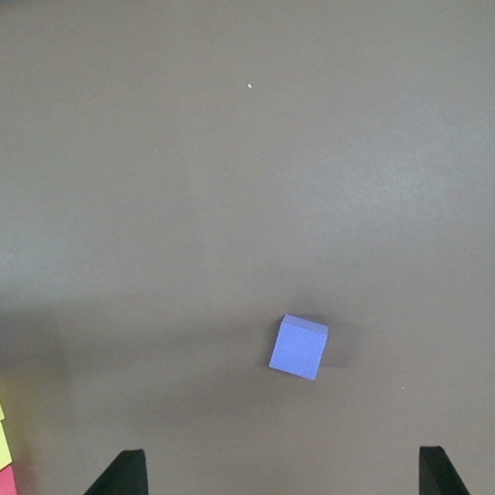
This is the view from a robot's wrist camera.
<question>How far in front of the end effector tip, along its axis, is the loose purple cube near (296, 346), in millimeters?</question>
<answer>405</answer>
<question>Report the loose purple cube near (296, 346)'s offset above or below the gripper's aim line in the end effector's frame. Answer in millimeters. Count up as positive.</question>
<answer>-60</answer>
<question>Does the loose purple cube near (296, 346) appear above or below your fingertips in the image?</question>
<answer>above</answer>
